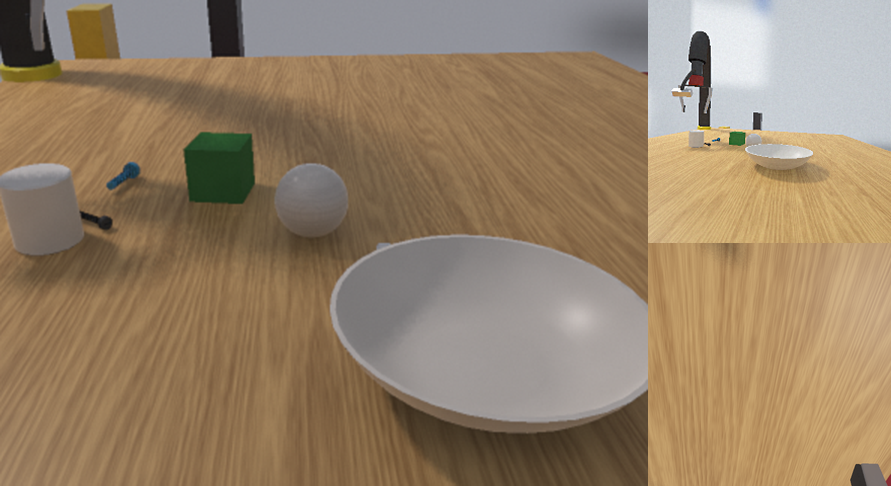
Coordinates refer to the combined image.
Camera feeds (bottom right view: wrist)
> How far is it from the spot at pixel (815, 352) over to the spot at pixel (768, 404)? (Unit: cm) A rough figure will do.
7 cm
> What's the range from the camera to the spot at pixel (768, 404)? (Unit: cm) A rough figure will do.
25 cm
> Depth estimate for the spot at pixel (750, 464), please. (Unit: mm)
304 mm
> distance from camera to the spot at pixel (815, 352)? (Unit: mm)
219 mm
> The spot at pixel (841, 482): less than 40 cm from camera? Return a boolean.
true
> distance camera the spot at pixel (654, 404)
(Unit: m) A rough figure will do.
0.25 m
